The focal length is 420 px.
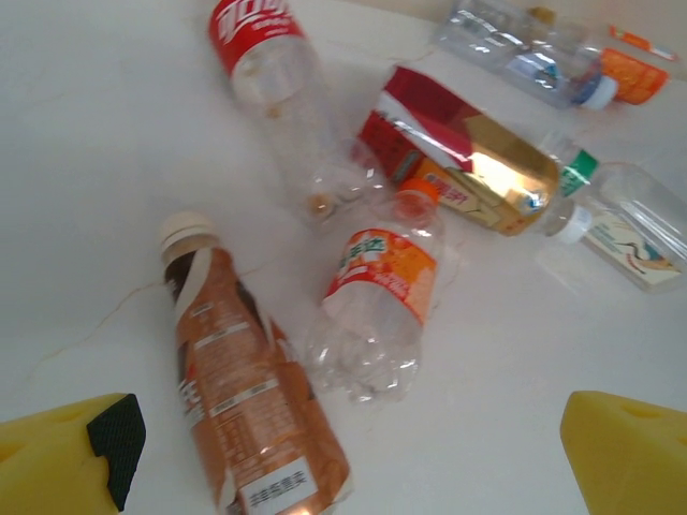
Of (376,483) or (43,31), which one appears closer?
(376,483)

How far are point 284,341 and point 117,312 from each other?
9.8 centimetres

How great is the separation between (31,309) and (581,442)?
0.246 m

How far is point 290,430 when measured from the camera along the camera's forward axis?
0.560ft

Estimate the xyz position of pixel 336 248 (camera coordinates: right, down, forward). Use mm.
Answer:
(-5, -6, 285)

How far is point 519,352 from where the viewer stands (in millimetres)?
296

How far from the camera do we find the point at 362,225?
0.833 ft

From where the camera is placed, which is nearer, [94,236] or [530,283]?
[94,236]

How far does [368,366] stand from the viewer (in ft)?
0.696

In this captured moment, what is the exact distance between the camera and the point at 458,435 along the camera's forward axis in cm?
25.8

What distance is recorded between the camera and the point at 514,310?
0.310m

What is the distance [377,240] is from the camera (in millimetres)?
238

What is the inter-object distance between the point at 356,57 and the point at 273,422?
1.035 feet

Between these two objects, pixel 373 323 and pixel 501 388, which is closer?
pixel 373 323

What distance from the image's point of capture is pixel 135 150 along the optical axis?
268 millimetres

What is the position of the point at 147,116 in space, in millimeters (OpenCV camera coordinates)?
(-132, -94, 281)

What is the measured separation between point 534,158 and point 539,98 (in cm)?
18.2

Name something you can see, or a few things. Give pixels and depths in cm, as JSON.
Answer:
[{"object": "brown-label bottle", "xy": [251, 408], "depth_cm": 17.3}, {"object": "orange-label bottle", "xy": [376, 290], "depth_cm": 21.8}]
